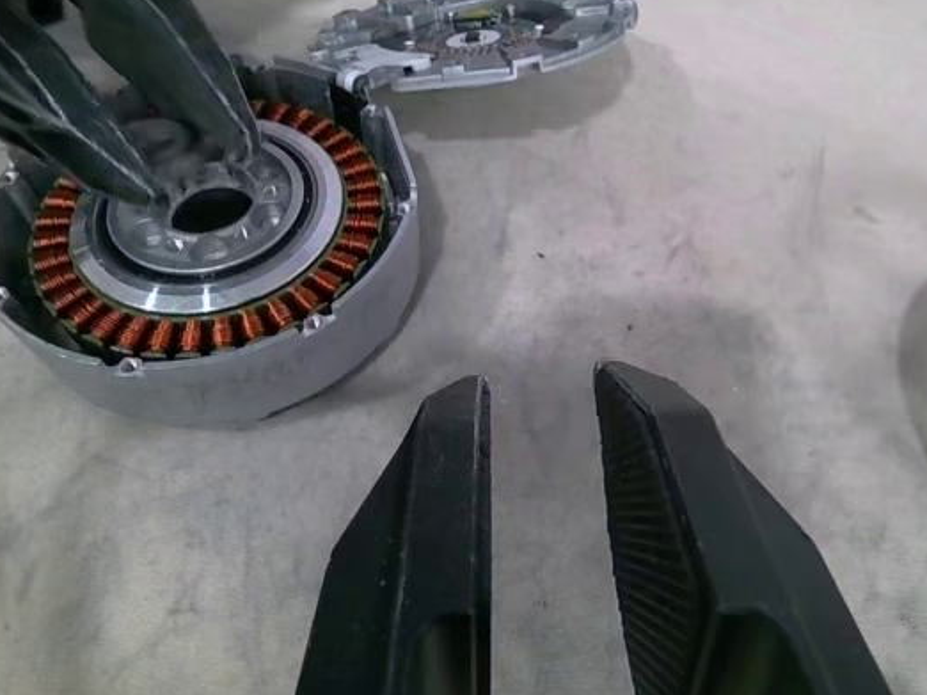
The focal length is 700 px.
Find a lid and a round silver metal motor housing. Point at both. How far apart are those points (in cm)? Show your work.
Lid: pixel (482, 32), depth ≈ 19.5 cm
Round silver metal motor housing: pixel (226, 388), depth ≈ 13.0 cm
Difference in the image plane ≈ 10.7 cm
Depth difference = 19.5 − 13.0 = 6.5 cm
Total distance = √(difference in the image plane² + depth difference²) = √(10.7² + 6.5²) = 12.5 cm
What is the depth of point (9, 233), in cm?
14.4
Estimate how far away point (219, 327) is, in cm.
13.5
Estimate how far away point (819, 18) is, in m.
0.236
